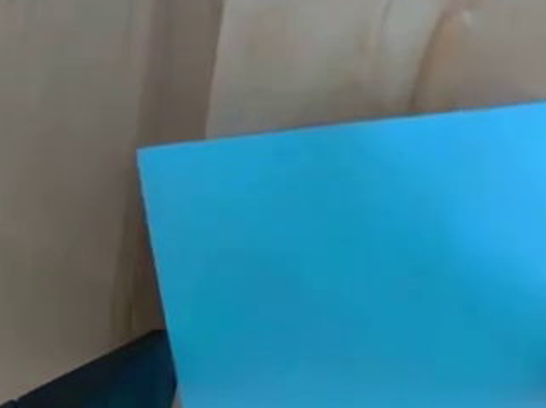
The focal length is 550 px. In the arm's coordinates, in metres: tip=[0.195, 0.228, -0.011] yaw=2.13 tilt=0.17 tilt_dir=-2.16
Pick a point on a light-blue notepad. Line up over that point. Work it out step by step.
Light-blue notepad: at (366, 254)
Spot straight below the gripper: (390, 351)
Gap right in the picture ≈ -0.005 m
Gap up in the picture ≈ 0.022 m
Picture right, in the arm's axes = (cos(yaw), sin(yaw)) = (cos(2.13), sin(2.13)) = (-0.531, 0.848)
Picture up, in the arm's axes = (-sin(yaw), cos(yaw)) = (-0.848, -0.531)
Move = gap right · picture right + gap up · picture up = -0.005 · (-0.531, 0.848) + 0.022 · (-0.848, -0.531) = (-0.016, -0.016) m
Goal = tip + move = (0.195, 0.228) + (-0.016, -0.016) = (0.179, 0.212) m
Distance to move = √((-0.016)² + (-0.016)²) = 0.023 m
Lined up before moving (within 0.02 m)? 0.023 ≥ 0.02, so no
